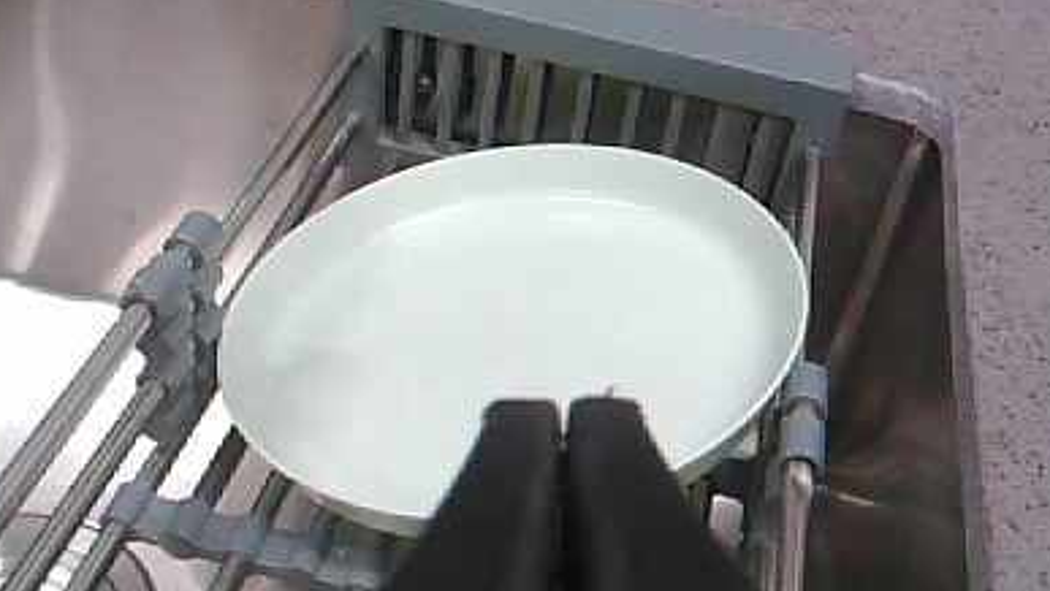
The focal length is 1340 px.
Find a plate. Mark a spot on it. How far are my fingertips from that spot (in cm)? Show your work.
Where the fingertips would meet: pixel (570, 497), depth ≈ 12.0 cm
Plate: pixel (560, 272), depth ≈ 46.0 cm
Forward = object depth - fingertip depth = 46.0 - 12.0 = 34.0 cm
Right of the fingertips ≈ -0.3 cm
Down from the fingertips ≈ 0.7 cm
Straight-line distance = √(forward² + right² + down²) = √(34.0² + (-0.3)² + 0.7²) = 34.0 cm
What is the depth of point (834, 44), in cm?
51.2
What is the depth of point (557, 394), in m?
0.409
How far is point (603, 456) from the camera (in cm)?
10.2
